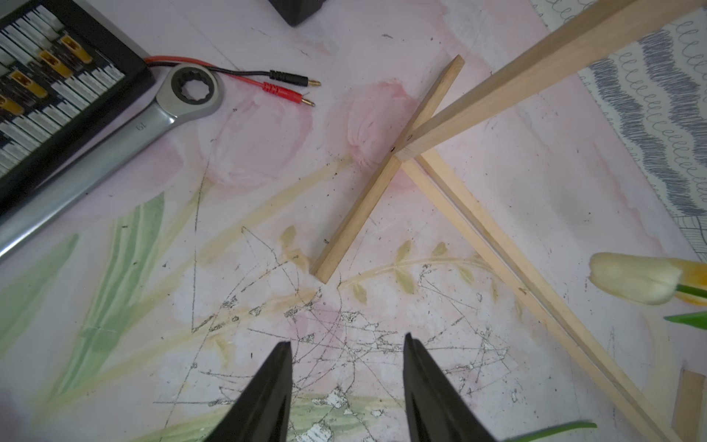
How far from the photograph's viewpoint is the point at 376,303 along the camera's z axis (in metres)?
0.232

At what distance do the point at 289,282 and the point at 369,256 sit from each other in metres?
0.076

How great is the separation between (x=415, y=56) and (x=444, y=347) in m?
0.298

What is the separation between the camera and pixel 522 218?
31.4 cm

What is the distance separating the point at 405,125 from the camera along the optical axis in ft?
0.868

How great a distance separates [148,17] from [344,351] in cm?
29.9

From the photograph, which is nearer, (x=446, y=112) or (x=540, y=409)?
(x=446, y=112)

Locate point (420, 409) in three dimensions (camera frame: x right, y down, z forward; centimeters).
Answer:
(2.3, 5.9, 8.0)

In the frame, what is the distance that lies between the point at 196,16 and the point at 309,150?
136 millimetres

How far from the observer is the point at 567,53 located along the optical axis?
9.9 cm

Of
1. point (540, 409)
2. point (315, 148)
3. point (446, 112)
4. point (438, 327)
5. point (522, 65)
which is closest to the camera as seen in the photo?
point (522, 65)

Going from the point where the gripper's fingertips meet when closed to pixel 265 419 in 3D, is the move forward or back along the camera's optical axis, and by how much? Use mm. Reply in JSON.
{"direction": "back", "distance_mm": 27}

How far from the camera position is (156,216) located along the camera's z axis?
0.181 meters

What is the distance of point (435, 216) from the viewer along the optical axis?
0.875ft

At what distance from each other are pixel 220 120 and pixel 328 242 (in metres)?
0.130

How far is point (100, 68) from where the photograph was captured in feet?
0.542

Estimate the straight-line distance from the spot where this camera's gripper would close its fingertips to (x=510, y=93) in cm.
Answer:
13.9

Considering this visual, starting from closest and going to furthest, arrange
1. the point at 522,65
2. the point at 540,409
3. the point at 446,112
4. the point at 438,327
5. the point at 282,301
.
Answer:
the point at 522,65
the point at 446,112
the point at 282,301
the point at 438,327
the point at 540,409

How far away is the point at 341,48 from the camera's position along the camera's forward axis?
249 millimetres

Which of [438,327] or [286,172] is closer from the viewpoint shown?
[286,172]

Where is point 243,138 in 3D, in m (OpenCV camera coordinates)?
(-0.088, -0.060, 0.208)

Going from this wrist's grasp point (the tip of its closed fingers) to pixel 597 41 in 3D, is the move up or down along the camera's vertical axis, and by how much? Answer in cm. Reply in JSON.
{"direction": "up", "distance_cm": 11.1}

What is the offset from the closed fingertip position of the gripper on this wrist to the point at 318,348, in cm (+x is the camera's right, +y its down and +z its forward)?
(-2.6, 5.5, 11.4)

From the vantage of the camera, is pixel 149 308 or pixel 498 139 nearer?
pixel 149 308

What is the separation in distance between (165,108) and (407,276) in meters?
0.242

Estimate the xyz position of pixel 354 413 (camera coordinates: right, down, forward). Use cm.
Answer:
(0.5, 16.0, 21.4)

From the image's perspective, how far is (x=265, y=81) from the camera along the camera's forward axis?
0.714 ft
